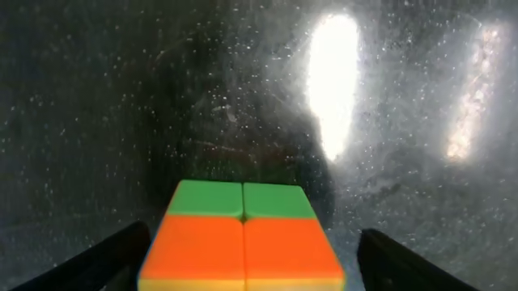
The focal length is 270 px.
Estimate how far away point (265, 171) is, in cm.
11.6
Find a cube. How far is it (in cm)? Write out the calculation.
Position in the image: (272, 200)
Endpoints: (244, 200), (307, 200)
Size in pixels = 307 - 244 = 63 px
Actual size ≈ 2.5 cm
Depth = focal length × actual size / size in pixels = 270 × 2.5 / 63 = 10.7 cm
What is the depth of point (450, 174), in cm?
12.2
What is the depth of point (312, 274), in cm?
6.9
